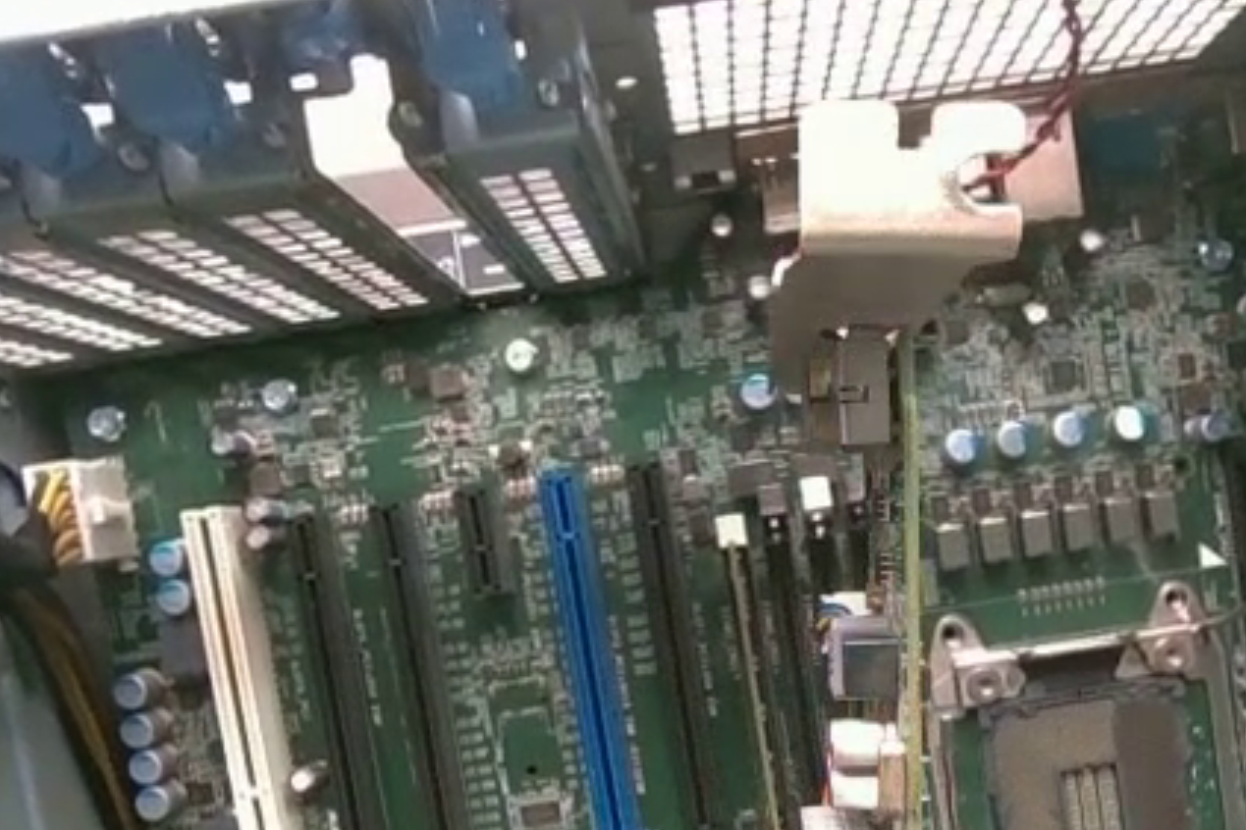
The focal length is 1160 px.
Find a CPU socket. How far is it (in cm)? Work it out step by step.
Position in the image: (1085, 807)
Endpoints: (997, 817), (1188, 797)
Size in pixels = √((1188 - 997)² + (817 - 797)²) = 192 px
Actual size ≈ 4.8 cm
Depth = focal length · actual size / size in pixels = 1160 · 4.8 / 192 = 29.0 cm
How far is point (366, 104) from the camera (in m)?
0.171
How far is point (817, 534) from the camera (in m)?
0.275
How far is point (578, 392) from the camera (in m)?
0.280
